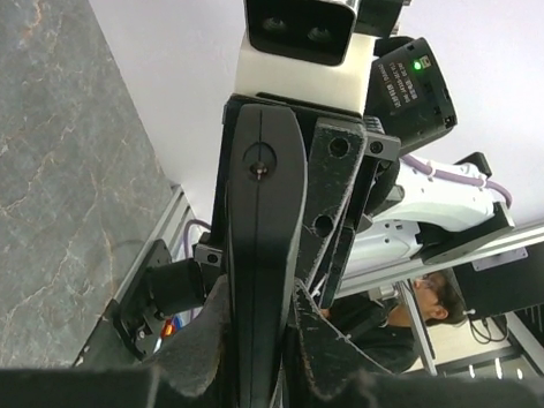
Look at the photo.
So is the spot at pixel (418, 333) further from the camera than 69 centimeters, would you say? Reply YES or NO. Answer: YES
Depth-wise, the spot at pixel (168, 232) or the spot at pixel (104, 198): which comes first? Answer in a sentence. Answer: In the depth comparison of the spot at pixel (168, 232) and the spot at pixel (104, 198), the closer one is the spot at pixel (104, 198).
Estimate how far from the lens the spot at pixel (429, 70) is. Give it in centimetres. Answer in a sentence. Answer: The distance between the lens and the spot at pixel (429, 70) is 25.3 centimeters.
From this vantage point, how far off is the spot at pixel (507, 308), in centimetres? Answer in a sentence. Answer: The distance between the lens and the spot at pixel (507, 308) is 96.4 centimeters.
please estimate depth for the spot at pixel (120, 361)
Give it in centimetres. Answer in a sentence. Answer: The estimated depth of the spot at pixel (120, 361) from the camera is 45.1 centimeters.
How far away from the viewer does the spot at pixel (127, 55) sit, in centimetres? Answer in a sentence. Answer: The spot at pixel (127, 55) lies at roughly 73.5 centimeters from the camera.
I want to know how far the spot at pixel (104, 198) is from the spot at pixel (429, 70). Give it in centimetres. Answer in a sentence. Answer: The vector from the spot at pixel (104, 198) to the spot at pixel (429, 70) has a length of 40.3 centimeters.
